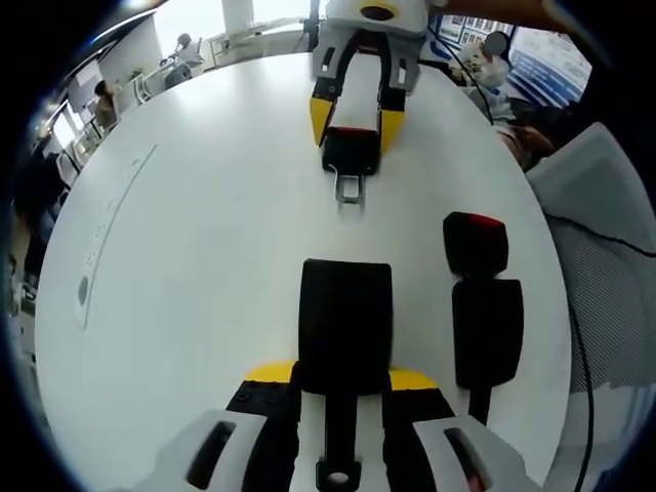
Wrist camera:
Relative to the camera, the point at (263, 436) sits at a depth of 4.9 cm.
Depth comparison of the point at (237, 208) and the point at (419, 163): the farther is the point at (419, 163).
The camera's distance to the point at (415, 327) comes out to 13.4 cm.
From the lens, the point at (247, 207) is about 16.6 cm away.
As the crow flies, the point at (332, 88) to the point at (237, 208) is 14.0 cm.
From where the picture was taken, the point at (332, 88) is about 15.3 cm away.
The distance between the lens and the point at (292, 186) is 17.5 cm.
